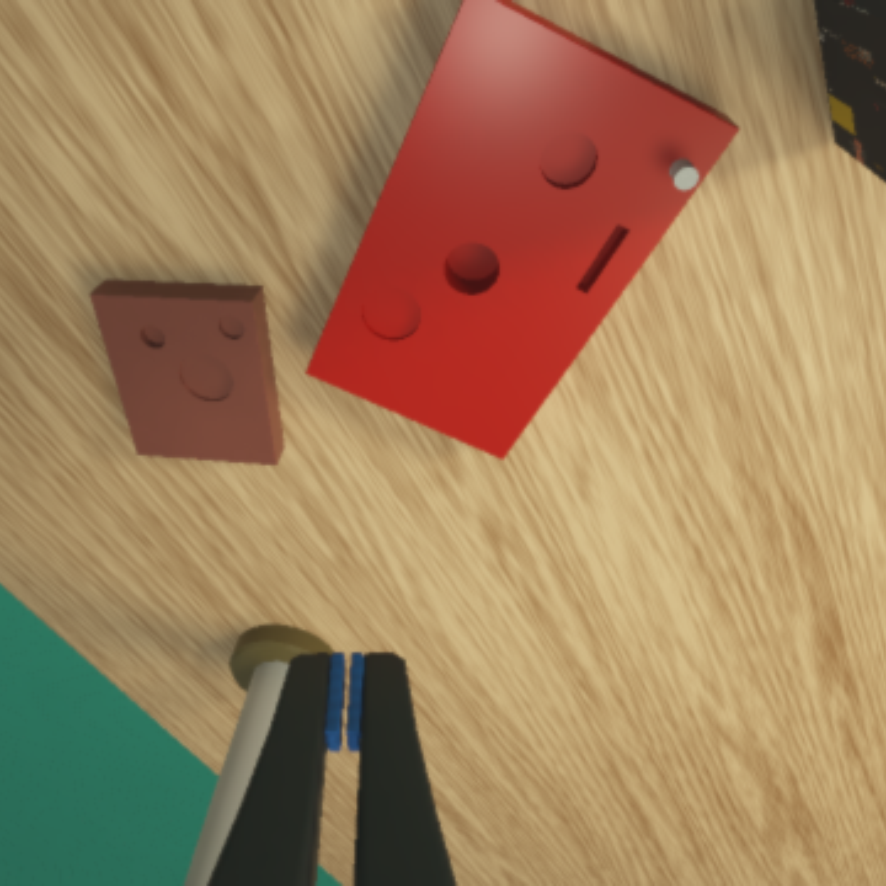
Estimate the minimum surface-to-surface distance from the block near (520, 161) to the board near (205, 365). 2.5 cm
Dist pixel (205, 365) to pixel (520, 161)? 20.5 cm
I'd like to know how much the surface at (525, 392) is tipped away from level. 0 degrees
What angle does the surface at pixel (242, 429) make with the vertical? 90 degrees
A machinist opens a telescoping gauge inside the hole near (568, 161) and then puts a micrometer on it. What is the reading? 2.4 cm
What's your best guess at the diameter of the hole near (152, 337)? 1.5 cm
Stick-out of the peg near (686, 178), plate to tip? 1.2 cm
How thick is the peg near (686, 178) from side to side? 0.9 cm
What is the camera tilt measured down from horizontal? 53 degrees
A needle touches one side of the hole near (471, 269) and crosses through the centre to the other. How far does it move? 2.7 cm
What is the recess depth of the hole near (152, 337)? 0.6 cm
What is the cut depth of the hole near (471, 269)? 1.8 cm
